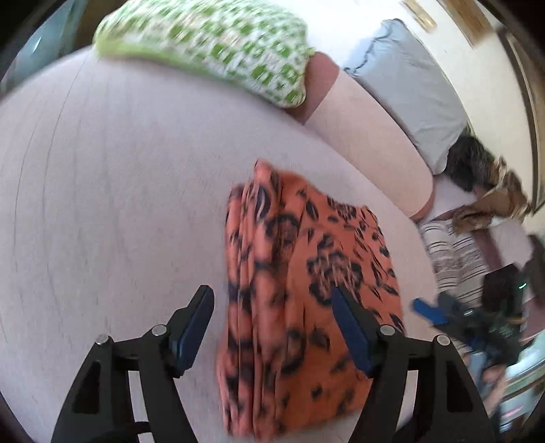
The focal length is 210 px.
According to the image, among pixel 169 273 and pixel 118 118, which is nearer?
pixel 169 273

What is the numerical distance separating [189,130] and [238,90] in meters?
0.22

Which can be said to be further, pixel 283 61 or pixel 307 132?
pixel 307 132

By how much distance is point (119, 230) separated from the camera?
12.6 cm

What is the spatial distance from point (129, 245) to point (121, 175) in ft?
0.23

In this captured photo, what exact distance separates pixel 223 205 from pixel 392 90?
74.0cm

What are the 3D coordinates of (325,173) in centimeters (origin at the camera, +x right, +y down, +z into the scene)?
(10.1, -11.3, 37.4)

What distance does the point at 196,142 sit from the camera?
220 mm

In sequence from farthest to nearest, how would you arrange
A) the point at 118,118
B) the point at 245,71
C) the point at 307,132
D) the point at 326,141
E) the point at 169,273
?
1. the point at 326,141
2. the point at 307,132
3. the point at 245,71
4. the point at 118,118
5. the point at 169,273

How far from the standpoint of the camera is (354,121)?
53.3cm

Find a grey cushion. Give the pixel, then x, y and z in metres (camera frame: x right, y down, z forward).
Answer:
[409,85], at (0.499, -0.534, 0.486)

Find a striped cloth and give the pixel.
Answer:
(453,252)

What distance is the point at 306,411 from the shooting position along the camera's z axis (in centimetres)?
9.8

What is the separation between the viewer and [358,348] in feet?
0.23

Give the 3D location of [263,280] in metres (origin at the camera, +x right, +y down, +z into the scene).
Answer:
(-0.005, 0.031, 0.137)

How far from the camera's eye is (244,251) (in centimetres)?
15.9

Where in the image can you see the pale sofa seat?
(112,191)

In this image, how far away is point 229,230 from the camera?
179mm

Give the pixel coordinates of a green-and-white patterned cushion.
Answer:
(211, 44)

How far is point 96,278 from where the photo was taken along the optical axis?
0.10 meters

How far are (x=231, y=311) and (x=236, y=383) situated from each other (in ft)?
0.17
